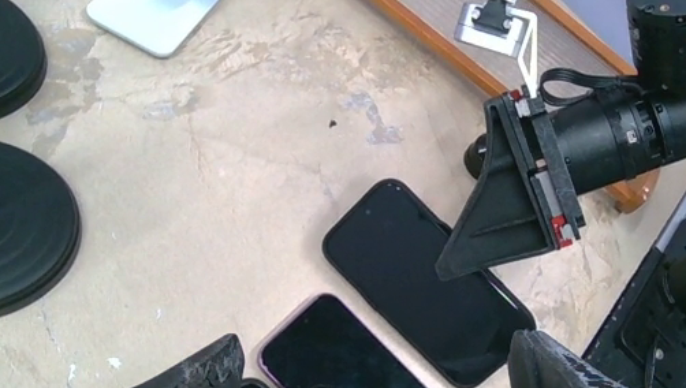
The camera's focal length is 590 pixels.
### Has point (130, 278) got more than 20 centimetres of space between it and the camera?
yes

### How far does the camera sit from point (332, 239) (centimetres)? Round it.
Looks like 43 centimetres.

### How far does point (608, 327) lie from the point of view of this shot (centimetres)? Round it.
47 centimetres or so.

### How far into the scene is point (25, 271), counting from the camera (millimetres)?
349 millimetres or so.

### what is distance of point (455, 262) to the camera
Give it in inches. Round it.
Roughly 15 inches.

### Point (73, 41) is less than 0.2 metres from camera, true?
no

